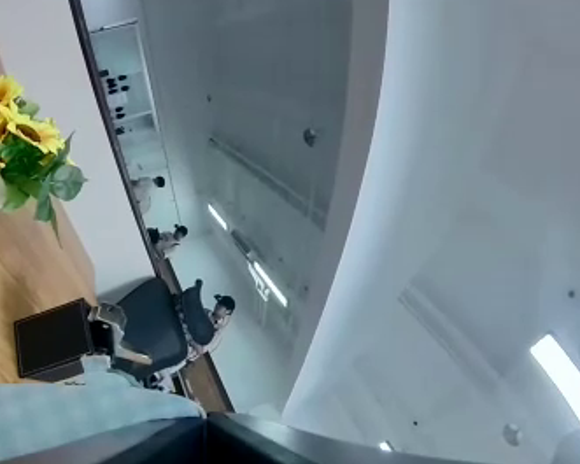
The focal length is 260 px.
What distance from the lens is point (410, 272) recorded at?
2.730 m

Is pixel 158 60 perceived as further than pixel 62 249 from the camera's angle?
Yes

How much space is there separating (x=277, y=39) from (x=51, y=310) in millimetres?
3858

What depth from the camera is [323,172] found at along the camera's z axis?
3229 mm

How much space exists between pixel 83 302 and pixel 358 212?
1661mm

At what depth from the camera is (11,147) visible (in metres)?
0.203

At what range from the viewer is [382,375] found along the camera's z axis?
128.84 inches

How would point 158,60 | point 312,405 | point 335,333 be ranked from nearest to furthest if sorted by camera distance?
point 335,333 → point 312,405 → point 158,60

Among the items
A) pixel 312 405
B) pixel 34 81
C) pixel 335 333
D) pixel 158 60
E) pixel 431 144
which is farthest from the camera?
pixel 158 60

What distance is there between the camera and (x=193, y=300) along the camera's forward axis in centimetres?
109.6

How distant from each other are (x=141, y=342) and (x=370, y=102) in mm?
1624

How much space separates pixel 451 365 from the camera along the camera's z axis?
2.468m

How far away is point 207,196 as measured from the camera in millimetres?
5688

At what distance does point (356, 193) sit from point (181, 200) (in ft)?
15.646

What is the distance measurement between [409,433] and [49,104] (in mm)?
4484

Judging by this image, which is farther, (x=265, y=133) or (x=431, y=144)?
(x=265, y=133)

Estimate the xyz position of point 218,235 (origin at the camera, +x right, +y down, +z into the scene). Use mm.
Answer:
(-1502, 50, 5487)

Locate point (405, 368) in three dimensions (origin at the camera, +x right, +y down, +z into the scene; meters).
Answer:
(1.482, 1.570, 2.973)

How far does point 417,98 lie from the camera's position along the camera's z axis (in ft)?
4.920

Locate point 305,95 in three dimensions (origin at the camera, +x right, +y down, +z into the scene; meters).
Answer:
(0.237, -1.595, 3.093)

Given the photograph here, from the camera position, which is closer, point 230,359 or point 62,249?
point 62,249

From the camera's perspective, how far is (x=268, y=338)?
180.41 inches

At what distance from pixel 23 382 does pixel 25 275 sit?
0.201 metres
